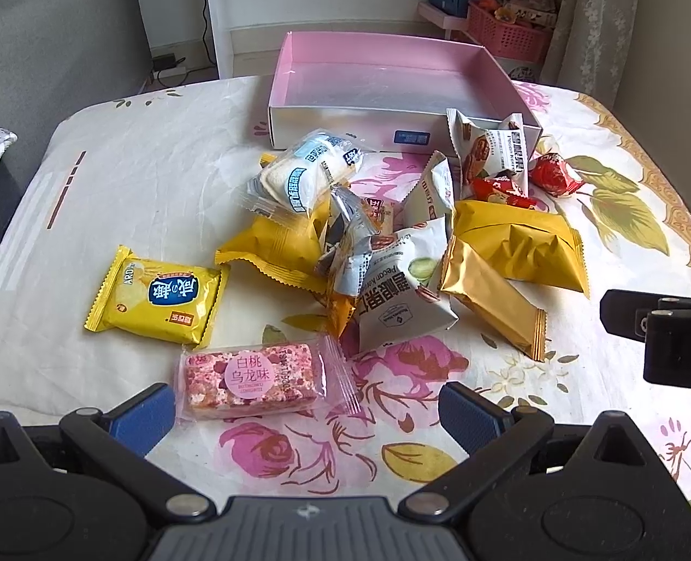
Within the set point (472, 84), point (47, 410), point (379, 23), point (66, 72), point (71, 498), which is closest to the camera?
point (71, 498)

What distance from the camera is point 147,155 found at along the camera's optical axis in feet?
1.134

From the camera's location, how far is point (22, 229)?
290mm

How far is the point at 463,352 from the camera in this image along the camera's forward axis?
0.248 m

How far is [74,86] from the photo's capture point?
54.3 centimetres

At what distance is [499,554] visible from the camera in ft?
0.152

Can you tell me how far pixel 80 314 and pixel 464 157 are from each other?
32.5 centimetres

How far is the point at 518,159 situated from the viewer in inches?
11.97

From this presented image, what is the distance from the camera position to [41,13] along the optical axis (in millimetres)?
393

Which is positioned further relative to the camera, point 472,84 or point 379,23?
point 379,23

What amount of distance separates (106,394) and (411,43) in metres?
0.489

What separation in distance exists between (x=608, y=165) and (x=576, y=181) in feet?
0.444

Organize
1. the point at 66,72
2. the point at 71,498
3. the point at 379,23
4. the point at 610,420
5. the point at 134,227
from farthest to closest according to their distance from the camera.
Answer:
1. the point at 379,23
2. the point at 66,72
3. the point at 134,227
4. the point at 610,420
5. the point at 71,498

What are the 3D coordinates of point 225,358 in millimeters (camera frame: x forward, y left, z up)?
(216, 66, -43)

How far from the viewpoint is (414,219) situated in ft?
0.939

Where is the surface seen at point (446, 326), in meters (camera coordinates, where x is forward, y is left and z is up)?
(0.194, -0.049, -0.022)

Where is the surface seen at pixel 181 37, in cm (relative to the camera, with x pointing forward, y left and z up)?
(100.1, 47.5, 74.6)

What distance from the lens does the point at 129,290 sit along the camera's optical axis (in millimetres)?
239

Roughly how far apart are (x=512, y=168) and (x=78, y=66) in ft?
2.402

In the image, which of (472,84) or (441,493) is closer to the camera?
(441,493)

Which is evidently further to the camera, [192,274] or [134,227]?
[134,227]

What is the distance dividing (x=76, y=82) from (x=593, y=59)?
1108 millimetres

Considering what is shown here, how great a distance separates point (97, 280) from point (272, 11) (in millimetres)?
1155
